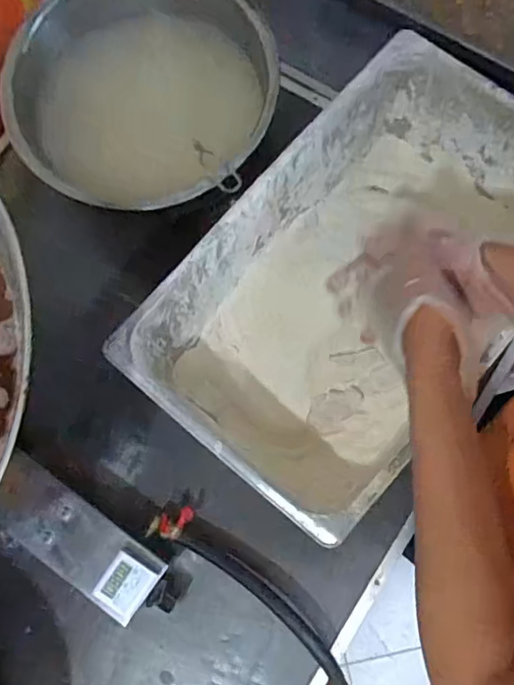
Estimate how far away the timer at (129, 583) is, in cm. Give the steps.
Edges: (165, 564), (122, 627)
Real size ≈ 8.4 cm
Size in the image = √((165 - 122)² + (627 - 564)²) = 76 px
Focal length ≈ 530 px
Distance from the camera = focal length × real size / size in the image = 530 × 8.4 / 76 = 58.6 cm
